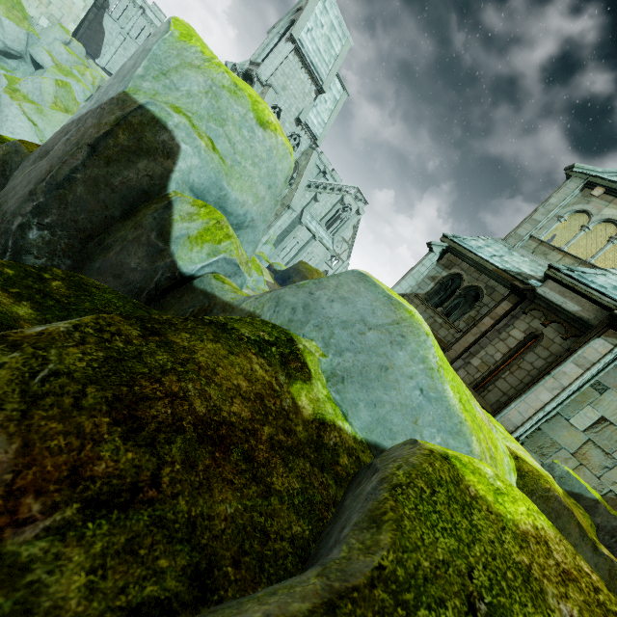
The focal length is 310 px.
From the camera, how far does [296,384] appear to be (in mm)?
1846

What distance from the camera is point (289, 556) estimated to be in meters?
0.90

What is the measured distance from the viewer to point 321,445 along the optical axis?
161cm

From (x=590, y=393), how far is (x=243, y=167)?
31.8 feet

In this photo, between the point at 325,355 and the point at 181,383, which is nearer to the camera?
the point at 181,383

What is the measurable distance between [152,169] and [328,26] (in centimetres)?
3434

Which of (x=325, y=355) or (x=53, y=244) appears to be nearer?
(x=325, y=355)

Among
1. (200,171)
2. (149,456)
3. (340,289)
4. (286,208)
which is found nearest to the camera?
(149,456)

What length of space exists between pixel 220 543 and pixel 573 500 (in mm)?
5608

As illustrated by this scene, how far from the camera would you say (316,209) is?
3819cm

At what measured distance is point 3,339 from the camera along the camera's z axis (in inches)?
33.4

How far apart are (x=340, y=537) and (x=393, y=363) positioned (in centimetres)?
148

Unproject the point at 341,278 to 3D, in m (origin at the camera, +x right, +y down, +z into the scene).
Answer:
(0.29, -0.26, 2.66)

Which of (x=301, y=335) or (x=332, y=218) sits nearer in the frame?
(x=301, y=335)

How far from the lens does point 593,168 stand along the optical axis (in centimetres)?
1287

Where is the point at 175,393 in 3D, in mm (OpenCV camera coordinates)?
(-436, 281, 1015)

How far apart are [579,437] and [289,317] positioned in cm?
905

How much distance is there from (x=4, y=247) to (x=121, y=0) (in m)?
64.7

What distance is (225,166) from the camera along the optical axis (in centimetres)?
367

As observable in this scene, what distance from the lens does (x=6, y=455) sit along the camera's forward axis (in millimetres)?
628

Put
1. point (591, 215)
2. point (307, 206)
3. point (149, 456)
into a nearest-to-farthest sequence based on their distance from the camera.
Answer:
point (149, 456) < point (591, 215) < point (307, 206)

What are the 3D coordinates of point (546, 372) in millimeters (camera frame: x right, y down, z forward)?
(6349, 1713, 8242)

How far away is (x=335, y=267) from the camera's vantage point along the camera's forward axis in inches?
1986
